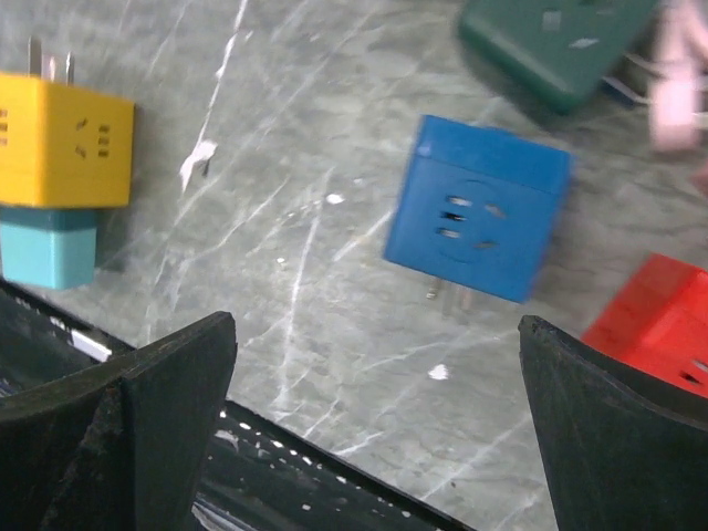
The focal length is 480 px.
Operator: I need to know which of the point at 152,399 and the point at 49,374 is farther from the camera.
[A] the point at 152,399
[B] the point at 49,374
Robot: [B]
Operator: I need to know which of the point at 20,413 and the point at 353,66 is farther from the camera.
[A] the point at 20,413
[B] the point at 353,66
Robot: [B]
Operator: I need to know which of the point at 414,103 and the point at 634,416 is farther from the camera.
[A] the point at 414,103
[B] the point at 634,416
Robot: [A]
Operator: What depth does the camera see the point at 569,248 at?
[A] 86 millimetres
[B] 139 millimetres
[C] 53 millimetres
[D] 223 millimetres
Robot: [D]
